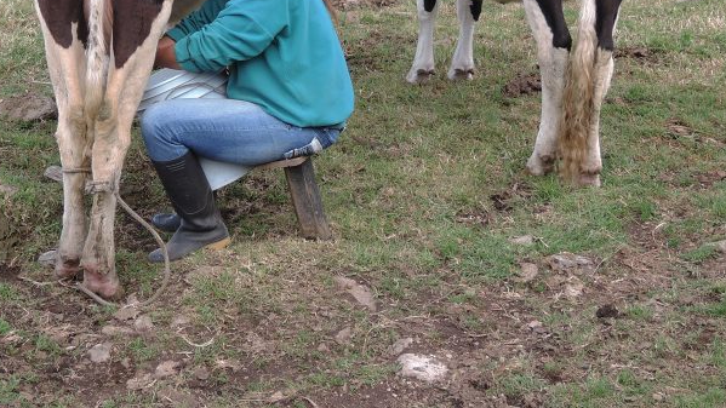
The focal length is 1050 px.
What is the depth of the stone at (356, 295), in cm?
425.0
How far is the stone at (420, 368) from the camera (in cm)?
370.5
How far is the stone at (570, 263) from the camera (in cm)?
451.2
